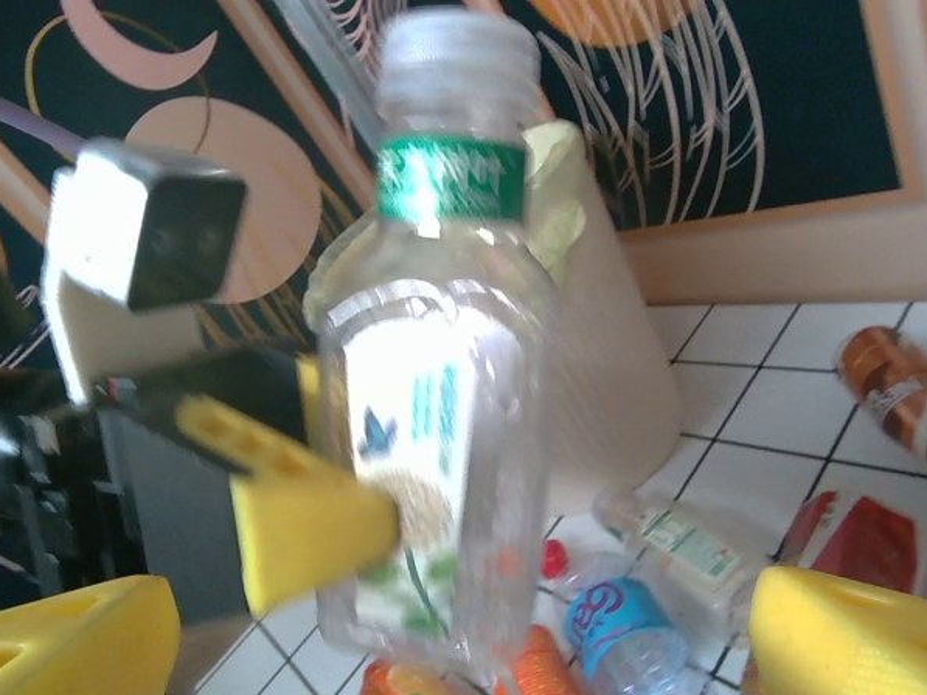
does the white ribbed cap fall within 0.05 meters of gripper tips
no
